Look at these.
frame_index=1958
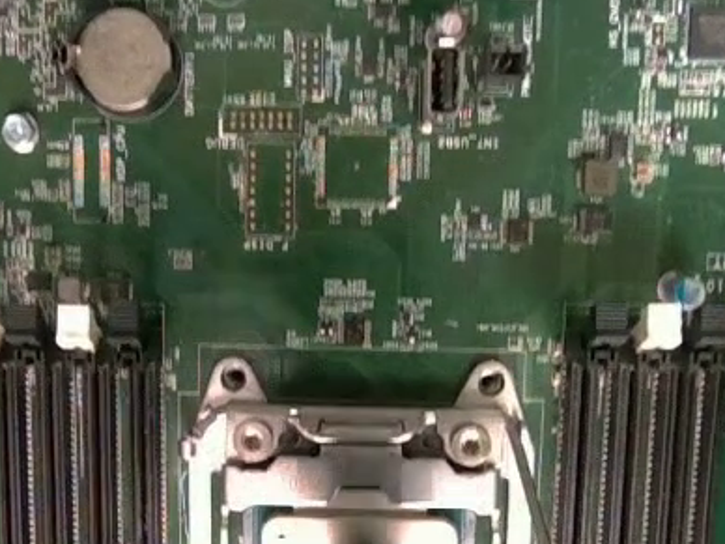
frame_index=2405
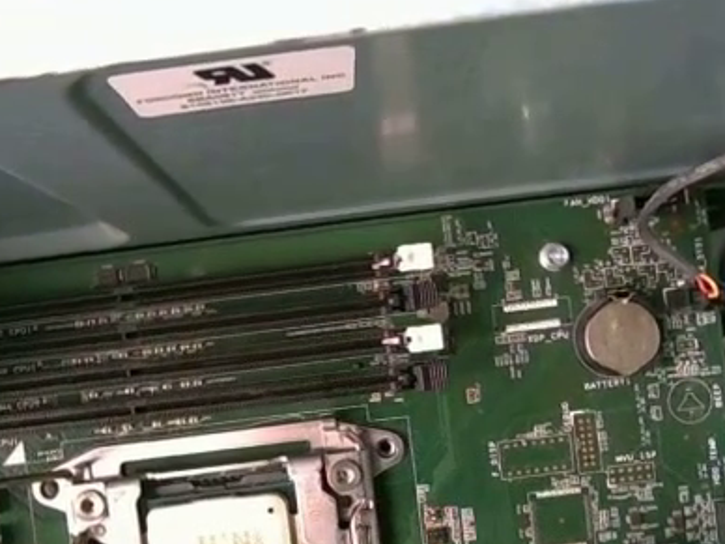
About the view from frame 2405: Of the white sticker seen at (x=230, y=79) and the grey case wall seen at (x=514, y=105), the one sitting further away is the grey case wall.
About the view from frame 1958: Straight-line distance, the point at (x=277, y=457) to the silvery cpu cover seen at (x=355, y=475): 1.7 cm.
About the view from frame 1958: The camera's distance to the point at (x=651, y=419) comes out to 16.0 cm.
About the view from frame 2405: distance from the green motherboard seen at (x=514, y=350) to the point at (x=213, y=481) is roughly 9.0 cm
